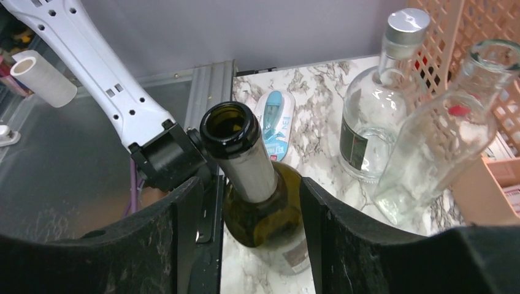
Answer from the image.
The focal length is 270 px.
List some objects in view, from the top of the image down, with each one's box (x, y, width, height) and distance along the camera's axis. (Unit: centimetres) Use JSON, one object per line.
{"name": "pink plastic basket", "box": [408, 0, 112, 156], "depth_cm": 30.0}
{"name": "clear glass bottle", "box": [340, 8, 90, 175], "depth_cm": 28.3}
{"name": "clear glass bottle", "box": [371, 40, 149, 185], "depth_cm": 21.3}
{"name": "white paper roll", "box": [10, 50, 67, 58], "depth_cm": 56.9}
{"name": "blue tool in packaging", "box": [254, 91, 41, 70], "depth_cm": 47.8}
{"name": "clear glass bottle", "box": [200, 102, 110, 173], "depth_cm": 17.9}

